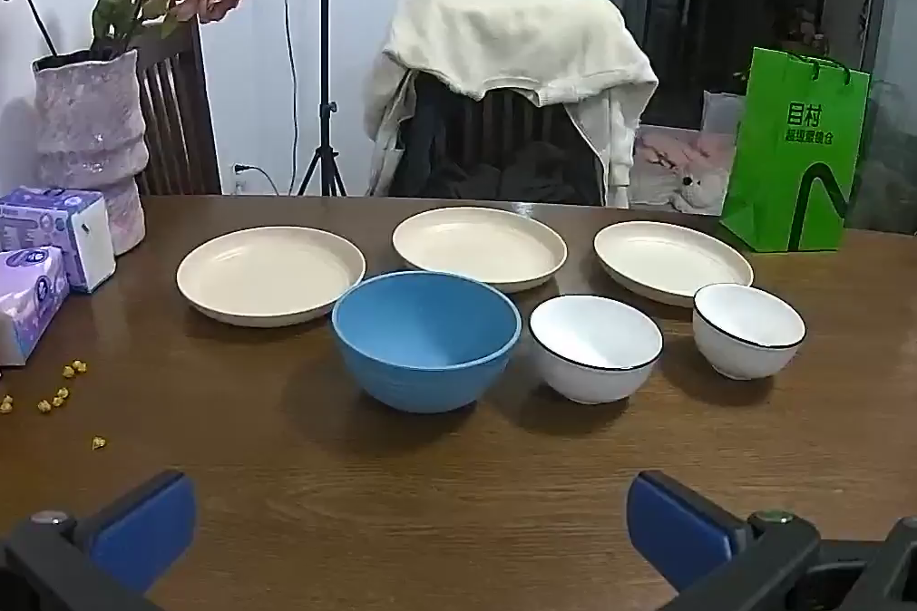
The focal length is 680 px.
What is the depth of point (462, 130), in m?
1.608
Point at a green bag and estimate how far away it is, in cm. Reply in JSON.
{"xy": [787, 198], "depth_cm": 82.2}
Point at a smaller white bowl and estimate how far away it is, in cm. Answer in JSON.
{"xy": [596, 337], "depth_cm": 59.6}
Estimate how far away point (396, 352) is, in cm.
59.0
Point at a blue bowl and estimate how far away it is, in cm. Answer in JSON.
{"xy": [424, 341], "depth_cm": 59.8}
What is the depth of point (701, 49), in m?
3.719
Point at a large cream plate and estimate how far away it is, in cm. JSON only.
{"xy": [273, 276], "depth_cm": 71.9}
